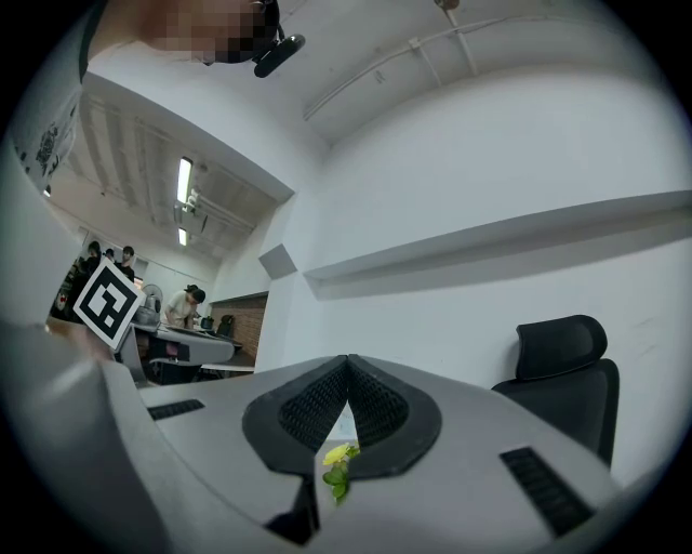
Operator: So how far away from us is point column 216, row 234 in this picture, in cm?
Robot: 368.8 centimetres
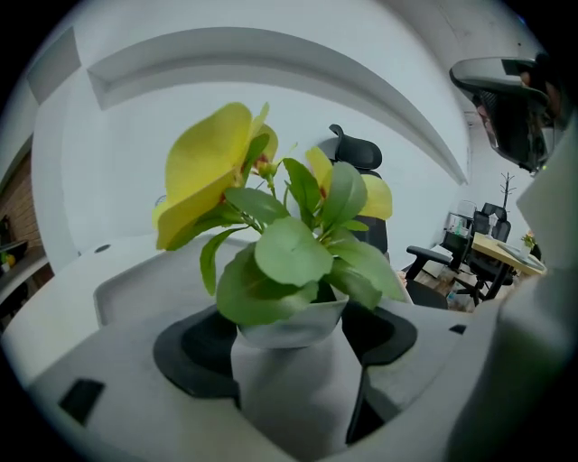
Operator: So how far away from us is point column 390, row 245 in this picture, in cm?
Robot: 101.6 centimetres
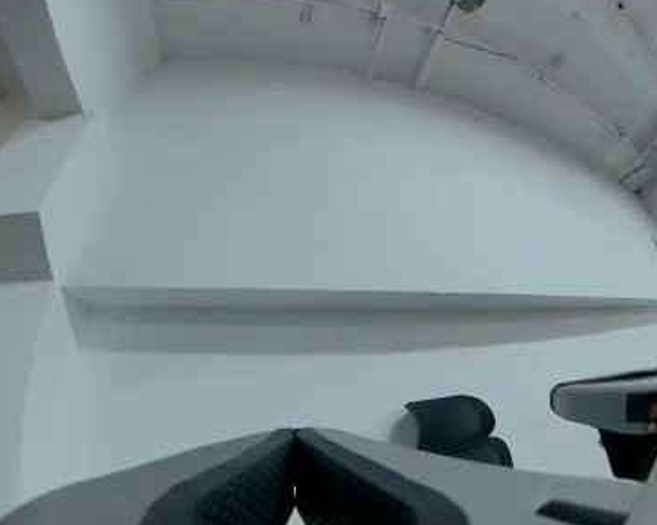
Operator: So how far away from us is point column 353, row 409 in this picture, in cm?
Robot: 78.1 centimetres
